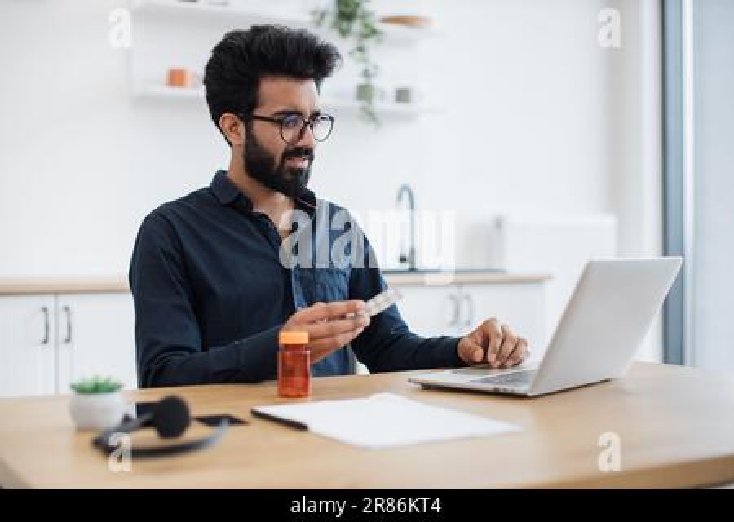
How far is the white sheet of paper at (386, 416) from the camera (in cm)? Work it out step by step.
Opposite edges: (253, 408), (519, 428)
True size across the view: about 35.9 cm
Size in pixels = sqrt((519 - 253)^2 + (428 - 408)^2) = 267 px
Focal length: about 1000 px
Depth = focal length * true size / size in pixels = 1000 * 35.9 / 267 = 134.5 cm
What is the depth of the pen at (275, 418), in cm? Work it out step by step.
Opposite edges: (250, 411), (307, 428)
True size across the view: about 8.1 cm
Size in pixels = sqrt((307 - 250)^2 + (428 - 411)^2) = 59 px
Depth = focal length * true size / size in pixels = 1000 * 8.1 / 59 = 137.3 cm
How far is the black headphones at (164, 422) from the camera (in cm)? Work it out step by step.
Opposite edges: (92, 443), (228, 420)
True size across the view: about 16.7 cm
Size in pixels = sqrt((228 - 92)^2 + (443 - 420)^2) = 138 px
Depth = focal length * true size / size in pixels = 1000 * 16.7 / 138 = 121.0 cm
